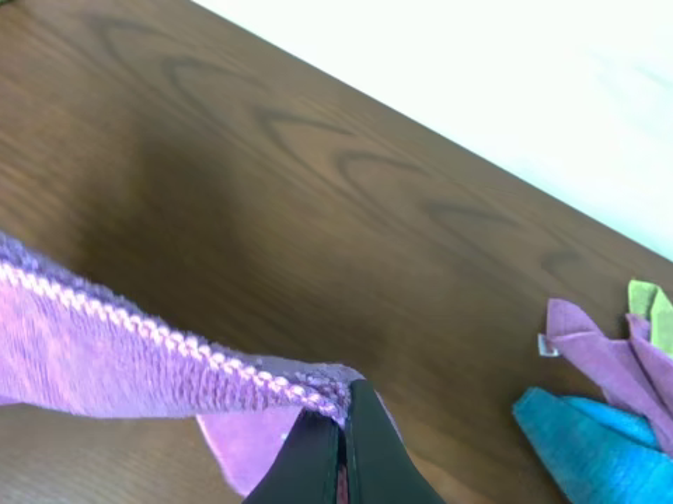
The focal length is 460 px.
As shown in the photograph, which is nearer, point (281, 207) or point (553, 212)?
point (281, 207)

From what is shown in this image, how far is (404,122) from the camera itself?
514 millimetres

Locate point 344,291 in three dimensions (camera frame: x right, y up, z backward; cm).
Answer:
(0.7, -3.5, -40.0)

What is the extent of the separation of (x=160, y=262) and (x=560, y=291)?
38.2 centimetres

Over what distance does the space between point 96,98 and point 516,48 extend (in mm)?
402

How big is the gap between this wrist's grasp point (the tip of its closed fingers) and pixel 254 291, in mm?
292

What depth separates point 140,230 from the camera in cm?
37.8

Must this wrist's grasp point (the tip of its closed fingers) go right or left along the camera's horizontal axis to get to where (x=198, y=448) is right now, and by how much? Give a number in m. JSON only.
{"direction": "left", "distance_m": 0.096}

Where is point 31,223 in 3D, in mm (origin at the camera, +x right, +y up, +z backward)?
(-242, 23, -357)

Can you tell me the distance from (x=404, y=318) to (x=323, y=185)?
0.150m

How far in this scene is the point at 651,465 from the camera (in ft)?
1.144

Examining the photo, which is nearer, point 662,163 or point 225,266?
point 225,266

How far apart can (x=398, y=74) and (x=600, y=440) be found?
0.399 meters

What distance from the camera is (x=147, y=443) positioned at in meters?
0.310

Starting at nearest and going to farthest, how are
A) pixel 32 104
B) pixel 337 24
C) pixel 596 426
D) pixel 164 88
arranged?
1. pixel 596 426
2. pixel 32 104
3. pixel 164 88
4. pixel 337 24

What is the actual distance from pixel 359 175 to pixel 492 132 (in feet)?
0.547

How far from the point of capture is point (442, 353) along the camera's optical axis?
397 mm

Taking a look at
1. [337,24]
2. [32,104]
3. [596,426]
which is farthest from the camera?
[337,24]

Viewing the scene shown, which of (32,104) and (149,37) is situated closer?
(32,104)

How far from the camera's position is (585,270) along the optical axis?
482 millimetres

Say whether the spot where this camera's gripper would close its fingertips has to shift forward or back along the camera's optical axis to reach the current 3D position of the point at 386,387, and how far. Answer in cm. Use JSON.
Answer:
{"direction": "forward", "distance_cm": 27.5}

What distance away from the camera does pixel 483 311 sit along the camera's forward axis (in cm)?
42.7

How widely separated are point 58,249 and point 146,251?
0.065 m

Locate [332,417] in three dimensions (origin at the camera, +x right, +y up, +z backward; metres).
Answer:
(-0.001, -0.028, -0.077)

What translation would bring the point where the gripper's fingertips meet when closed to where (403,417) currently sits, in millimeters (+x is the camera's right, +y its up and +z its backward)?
(54, -98, -268)

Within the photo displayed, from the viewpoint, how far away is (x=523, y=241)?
480mm

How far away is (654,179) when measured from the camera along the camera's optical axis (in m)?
0.470
